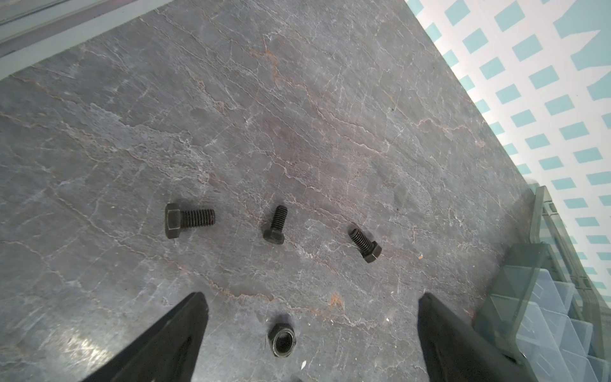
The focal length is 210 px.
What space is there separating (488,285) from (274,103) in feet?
1.358

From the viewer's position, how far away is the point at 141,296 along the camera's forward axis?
0.154m

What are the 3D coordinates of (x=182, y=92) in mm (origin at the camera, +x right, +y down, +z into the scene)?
(-115, -78, 192)

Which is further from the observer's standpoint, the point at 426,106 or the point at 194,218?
the point at 426,106

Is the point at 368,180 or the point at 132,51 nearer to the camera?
the point at 132,51

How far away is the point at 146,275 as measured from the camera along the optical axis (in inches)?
6.21

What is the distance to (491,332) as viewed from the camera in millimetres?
289

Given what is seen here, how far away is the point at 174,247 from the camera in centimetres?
16.8

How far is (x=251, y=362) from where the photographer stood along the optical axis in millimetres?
177

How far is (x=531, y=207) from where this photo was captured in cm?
46.1

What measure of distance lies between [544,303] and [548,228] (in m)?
0.222

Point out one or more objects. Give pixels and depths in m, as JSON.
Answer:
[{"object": "black nut", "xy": [282, 341], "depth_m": 0.188}]

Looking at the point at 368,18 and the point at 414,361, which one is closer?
the point at 414,361

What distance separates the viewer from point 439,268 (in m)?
0.298

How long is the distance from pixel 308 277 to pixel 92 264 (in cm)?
16.7

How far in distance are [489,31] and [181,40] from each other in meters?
0.491

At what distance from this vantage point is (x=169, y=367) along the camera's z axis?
0.258 ft

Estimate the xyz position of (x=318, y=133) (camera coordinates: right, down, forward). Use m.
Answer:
(0.010, -0.056, 0.248)
